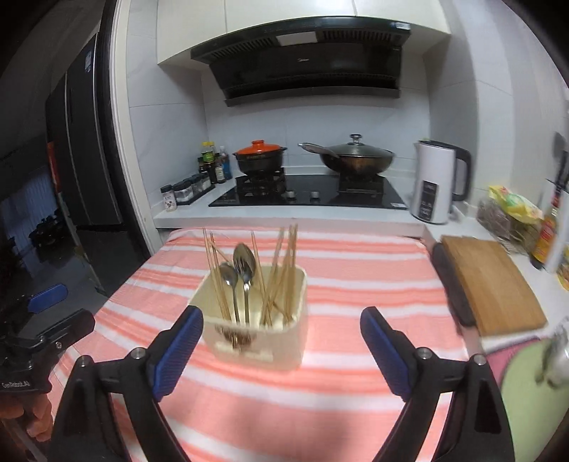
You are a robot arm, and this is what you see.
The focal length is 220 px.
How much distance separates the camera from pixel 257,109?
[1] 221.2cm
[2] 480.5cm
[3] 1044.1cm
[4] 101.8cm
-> [4] 101.8cm
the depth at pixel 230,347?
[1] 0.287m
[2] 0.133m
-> [1] 0.287m
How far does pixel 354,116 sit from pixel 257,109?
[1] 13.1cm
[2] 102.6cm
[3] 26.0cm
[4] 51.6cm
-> [4] 51.6cm
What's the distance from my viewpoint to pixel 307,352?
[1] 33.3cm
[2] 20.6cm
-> [1] 33.3cm
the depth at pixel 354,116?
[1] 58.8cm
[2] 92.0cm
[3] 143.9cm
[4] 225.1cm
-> [2] 92.0cm
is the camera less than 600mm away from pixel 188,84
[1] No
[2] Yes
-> [1] No
